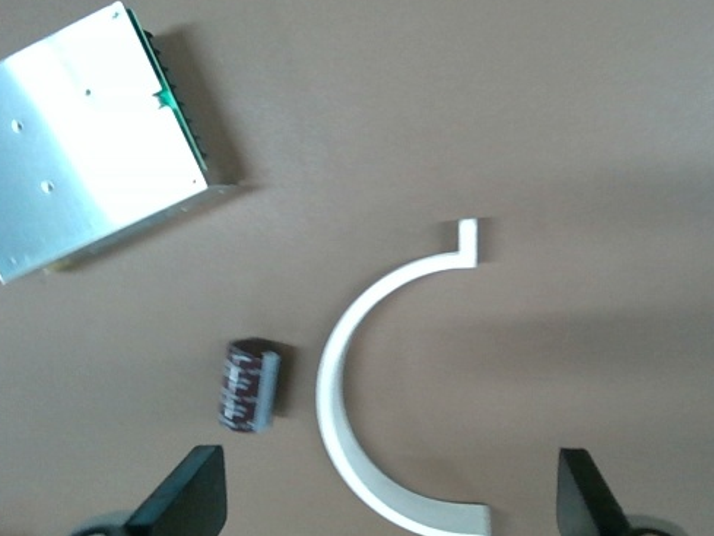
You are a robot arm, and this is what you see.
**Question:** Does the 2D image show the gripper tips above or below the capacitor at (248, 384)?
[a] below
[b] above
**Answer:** [a]

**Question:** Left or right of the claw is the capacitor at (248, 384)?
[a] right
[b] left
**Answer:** [b]

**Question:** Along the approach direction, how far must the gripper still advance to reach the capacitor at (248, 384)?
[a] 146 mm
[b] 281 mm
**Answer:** [a]

